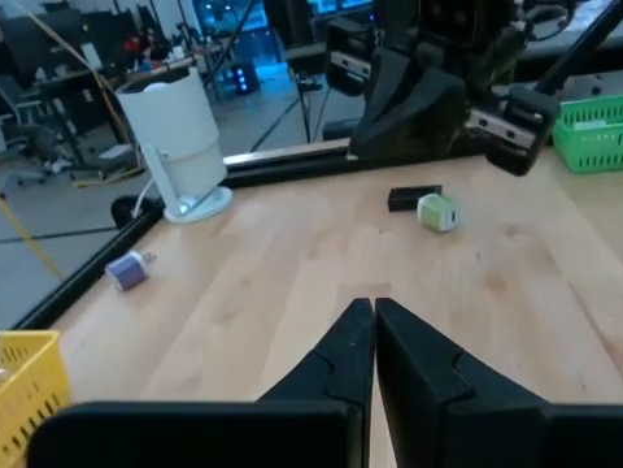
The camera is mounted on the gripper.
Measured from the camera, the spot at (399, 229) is 45.1 centimetres away.
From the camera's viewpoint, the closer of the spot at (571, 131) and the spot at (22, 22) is the spot at (571, 131).
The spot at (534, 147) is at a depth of 26.8 centimetres.
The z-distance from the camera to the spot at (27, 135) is 386.5 centimetres.
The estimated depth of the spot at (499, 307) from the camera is 31.7 centimetres.
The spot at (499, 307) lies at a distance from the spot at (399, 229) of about 15.6 centimetres.
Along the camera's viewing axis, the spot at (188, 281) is 45.7 centimetres out.
